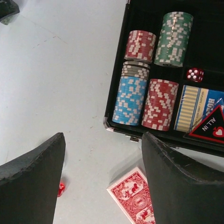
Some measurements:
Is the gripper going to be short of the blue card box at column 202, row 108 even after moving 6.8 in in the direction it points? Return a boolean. False
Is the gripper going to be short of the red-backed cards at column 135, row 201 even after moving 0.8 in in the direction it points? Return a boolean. False
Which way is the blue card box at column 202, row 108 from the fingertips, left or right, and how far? It comes to 13.6 cm right.
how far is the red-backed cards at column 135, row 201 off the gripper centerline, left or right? 5.0 cm right.
